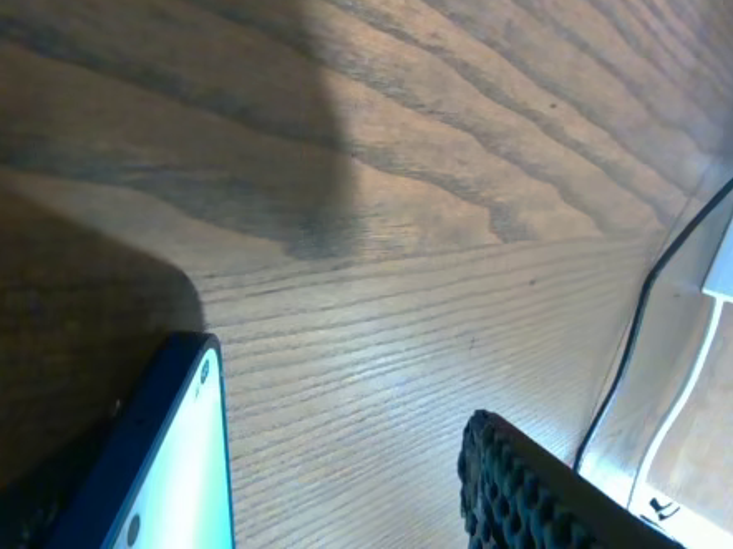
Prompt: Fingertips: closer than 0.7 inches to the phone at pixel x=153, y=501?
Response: no

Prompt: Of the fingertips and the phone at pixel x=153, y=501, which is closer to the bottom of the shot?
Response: the phone at pixel x=153, y=501

